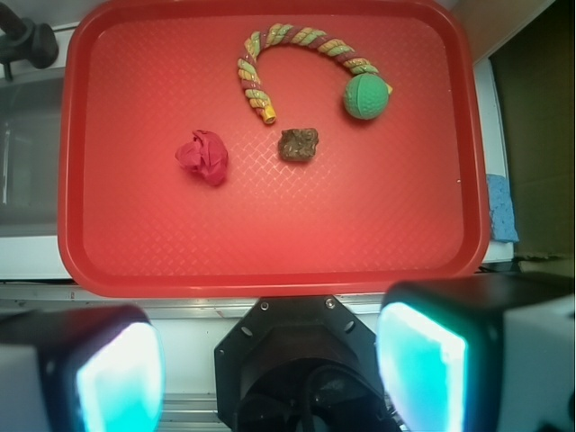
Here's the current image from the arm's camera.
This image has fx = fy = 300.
How far back from the lens is the green ball at (364, 95) (cm)? Close to 26.3 cm.
How far back from the lens is the lumpy brown rock at (297, 145) (cm)? Close to 27.2 cm.
How far back from the lens is the crumpled red paper wad at (202, 157) (cm)? Close to 25.6 cm.
How far back from the lens is the point at (156, 265) (cm)? Close to 28.0 cm.
How far back from the lens is the red tray at (271, 271) (cm)? Close to 28.2 cm.
How far back from the lens is the point at (378, 255) (cm)? Close to 28.5 cm.
Any idea how far the red tray at (271, 271) is from the crumpled red paper wad at (202, 157) (cm)? ~12.1 cm
